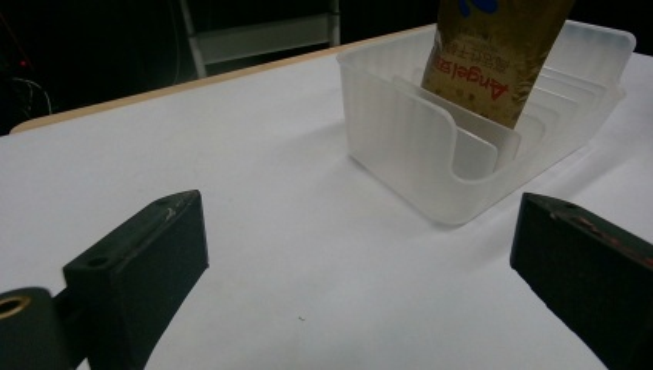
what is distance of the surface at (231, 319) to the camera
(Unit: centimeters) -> 19.5 centimeters.
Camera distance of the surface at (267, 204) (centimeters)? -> 26.8 centimeters.
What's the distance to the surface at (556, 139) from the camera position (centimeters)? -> 25.3 centimeters.
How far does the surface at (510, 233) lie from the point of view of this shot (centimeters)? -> 24.0 centimeters.
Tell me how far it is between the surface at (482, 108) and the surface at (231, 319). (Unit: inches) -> 9.0 inches.
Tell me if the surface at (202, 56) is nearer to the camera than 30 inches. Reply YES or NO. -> NO.
